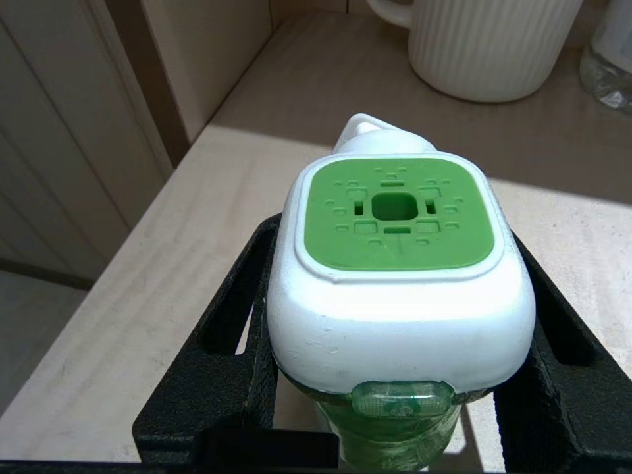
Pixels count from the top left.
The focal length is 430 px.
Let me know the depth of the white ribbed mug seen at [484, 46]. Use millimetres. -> The white ribbed mug seen at [484, 46] sits 219 mm from the camera.
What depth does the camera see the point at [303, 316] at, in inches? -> Relative to the camera, the point at [303, 316] sits at a depth of 2.8 in.
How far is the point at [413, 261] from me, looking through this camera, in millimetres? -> The depth of the point at [413, 261] is 72 mm.
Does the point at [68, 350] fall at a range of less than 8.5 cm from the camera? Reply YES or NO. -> NO.
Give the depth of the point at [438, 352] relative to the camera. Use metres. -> The z-distance from the camera to the point at [438, 352] is 0.069 m.
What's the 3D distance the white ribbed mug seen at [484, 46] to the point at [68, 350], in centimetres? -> As the crow flies, the white ribbed mug seen at [484, 46] to the point at [68, 350] is 23.4 cm.
